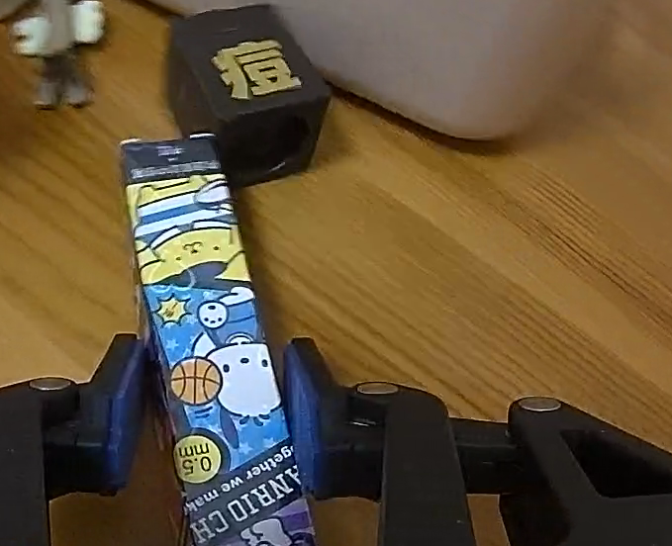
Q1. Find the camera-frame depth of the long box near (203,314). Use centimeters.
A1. 13.4 cm

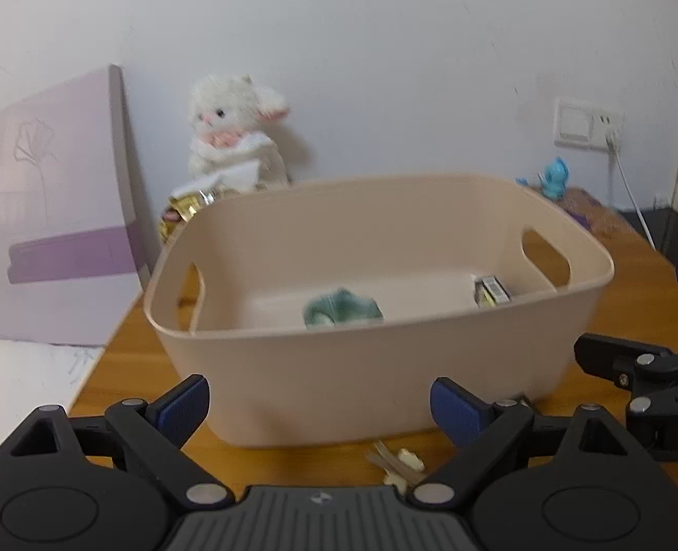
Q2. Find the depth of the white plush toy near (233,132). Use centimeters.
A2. 51.1 cm

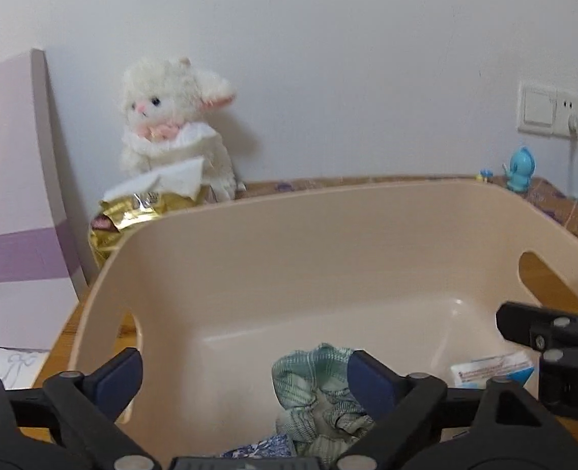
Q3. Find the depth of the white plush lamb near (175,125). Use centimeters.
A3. 44.6 cm

